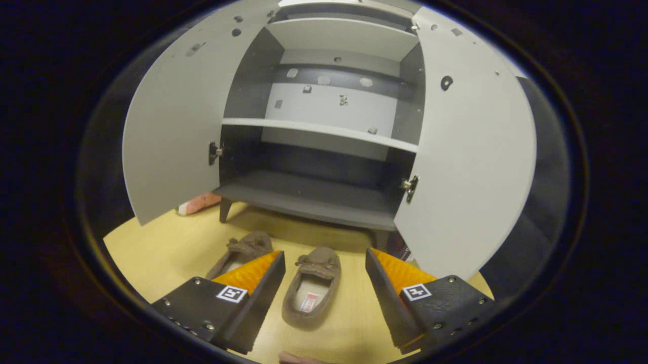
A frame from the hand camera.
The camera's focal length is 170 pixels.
Q1. is point (451, 184) further away than 13 centimeters from cam
a. No
b. Yes
A1. b.

Q2. For the log: distance between point (288, 77) and point (354, 241)?
a. 148 centimeters
b. 640 centimeters
c. 307 centimeters
d. 71 centimeters
A2. d.

Q3. which of point (457, 142) and point (338, 108) does the camera see from farther away
a. point (338, 108)
b. point (457, 142)
A3. a.

Q4. Which of these two is further from the camera: point (264, 170), point (201, 248)?
a. point (201, 248)
b. point (264, 170)
A4. b.

